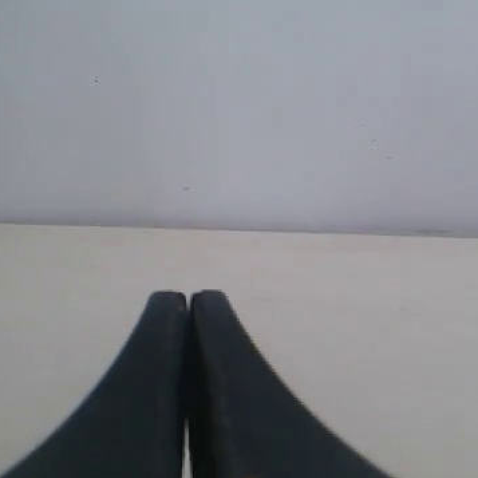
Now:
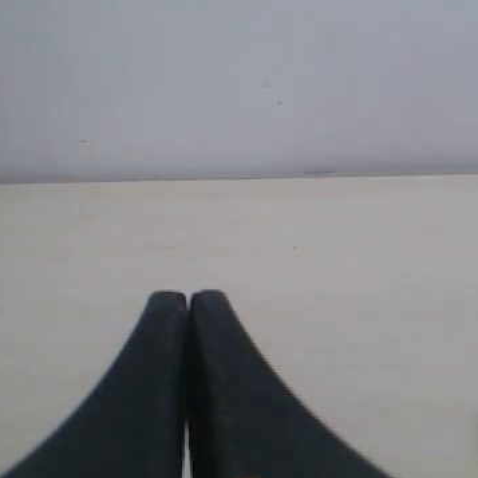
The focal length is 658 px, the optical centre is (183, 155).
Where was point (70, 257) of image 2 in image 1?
hidden
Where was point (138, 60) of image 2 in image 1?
[248, 112]
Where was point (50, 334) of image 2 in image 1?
hidden
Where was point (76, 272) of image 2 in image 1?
hidden
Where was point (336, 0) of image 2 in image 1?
[455, 56]
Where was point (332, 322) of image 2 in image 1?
[450, 393]
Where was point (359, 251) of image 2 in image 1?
out of view
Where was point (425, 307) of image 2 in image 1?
out of view
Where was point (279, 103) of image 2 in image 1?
[390, 159]
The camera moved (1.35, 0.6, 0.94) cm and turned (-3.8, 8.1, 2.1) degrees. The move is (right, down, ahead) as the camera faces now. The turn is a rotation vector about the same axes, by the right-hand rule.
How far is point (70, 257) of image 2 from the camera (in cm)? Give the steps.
Same point in image 1: hidden, so can't triangulate
Estimated depth ≈ 57.1 cm
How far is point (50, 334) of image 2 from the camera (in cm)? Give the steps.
Same point in image 1: hidden, so can't triangulate
Estimated depth ≈ 47.6 cm
